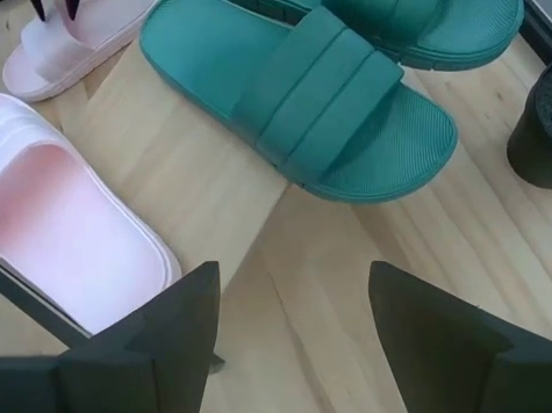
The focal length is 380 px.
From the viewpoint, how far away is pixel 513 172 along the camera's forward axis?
415mm

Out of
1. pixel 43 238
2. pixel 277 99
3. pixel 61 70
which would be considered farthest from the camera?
pixel 61 70

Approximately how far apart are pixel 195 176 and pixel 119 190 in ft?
0.213

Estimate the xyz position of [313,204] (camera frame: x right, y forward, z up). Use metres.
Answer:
(0.042, 0.432, 0.002)

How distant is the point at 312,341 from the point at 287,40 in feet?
0.949

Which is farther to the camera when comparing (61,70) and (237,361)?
(61,70)

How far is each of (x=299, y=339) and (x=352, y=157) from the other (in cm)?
21.8

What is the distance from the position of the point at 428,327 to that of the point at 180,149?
26.5 cm

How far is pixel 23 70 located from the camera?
51.5cm

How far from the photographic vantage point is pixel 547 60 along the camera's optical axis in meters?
0.439

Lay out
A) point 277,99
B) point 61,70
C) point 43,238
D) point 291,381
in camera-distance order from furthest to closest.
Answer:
1. point 61,70
2. point 291,381
3. point 43,238
4. point 277,99

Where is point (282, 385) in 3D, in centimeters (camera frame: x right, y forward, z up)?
(0.7, 38.2, -18.3)

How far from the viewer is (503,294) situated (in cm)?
38.1

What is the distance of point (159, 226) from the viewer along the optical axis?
0.950ft

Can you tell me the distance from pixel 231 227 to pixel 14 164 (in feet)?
0.509

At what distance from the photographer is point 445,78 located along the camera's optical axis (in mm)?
456

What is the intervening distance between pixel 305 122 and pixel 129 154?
6.18 inches

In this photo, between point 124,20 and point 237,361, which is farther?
point 124,20

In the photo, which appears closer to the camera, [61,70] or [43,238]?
[43,238]

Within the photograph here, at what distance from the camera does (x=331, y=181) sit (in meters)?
0.259

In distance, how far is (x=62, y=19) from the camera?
47.7 cm

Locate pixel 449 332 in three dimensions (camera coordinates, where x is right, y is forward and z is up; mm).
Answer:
(32, 70, -23)

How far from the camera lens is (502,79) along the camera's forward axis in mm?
446
